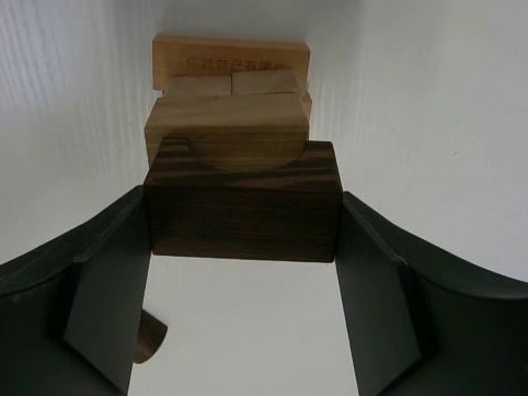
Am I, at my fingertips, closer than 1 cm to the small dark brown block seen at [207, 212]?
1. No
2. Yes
1
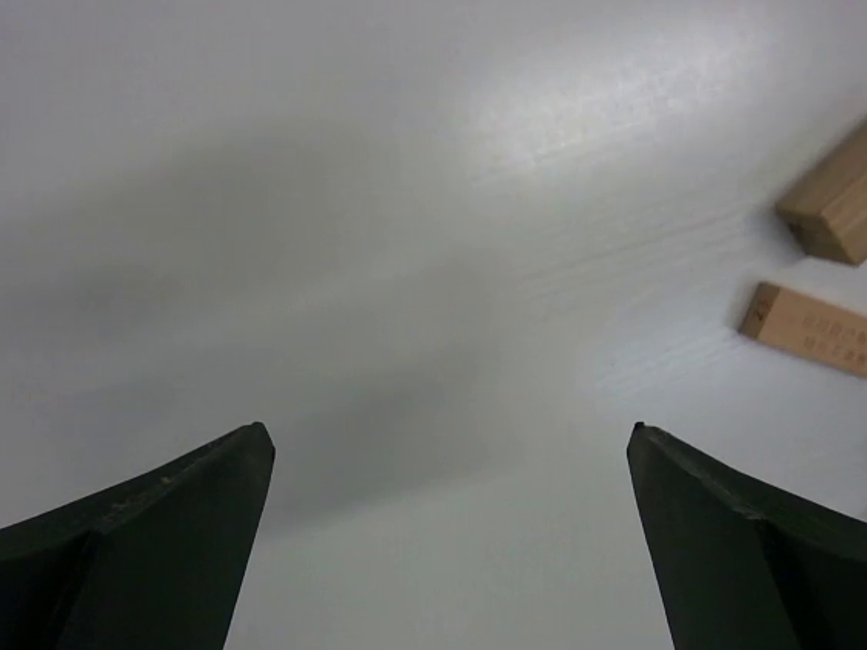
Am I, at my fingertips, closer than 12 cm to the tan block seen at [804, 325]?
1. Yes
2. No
2
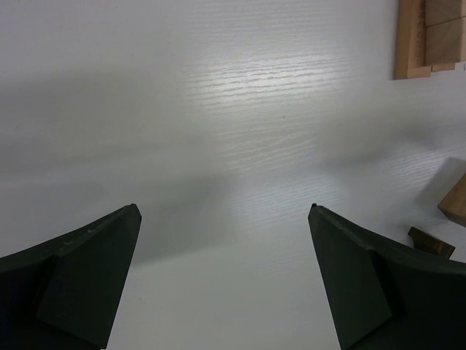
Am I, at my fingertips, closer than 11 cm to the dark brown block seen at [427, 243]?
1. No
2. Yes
1
